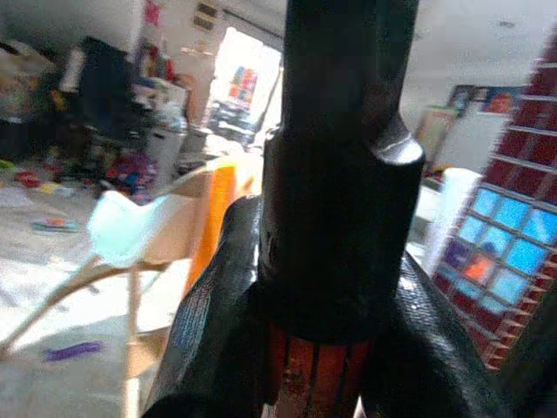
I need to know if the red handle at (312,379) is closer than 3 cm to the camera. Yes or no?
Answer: no
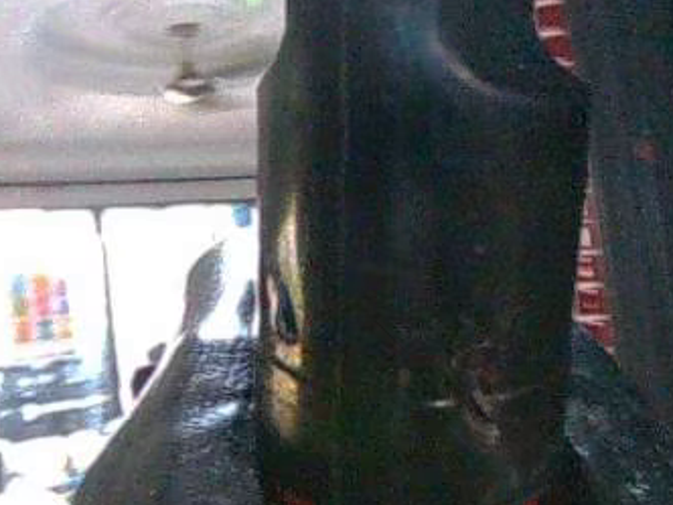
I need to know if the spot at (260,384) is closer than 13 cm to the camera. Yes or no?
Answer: yes
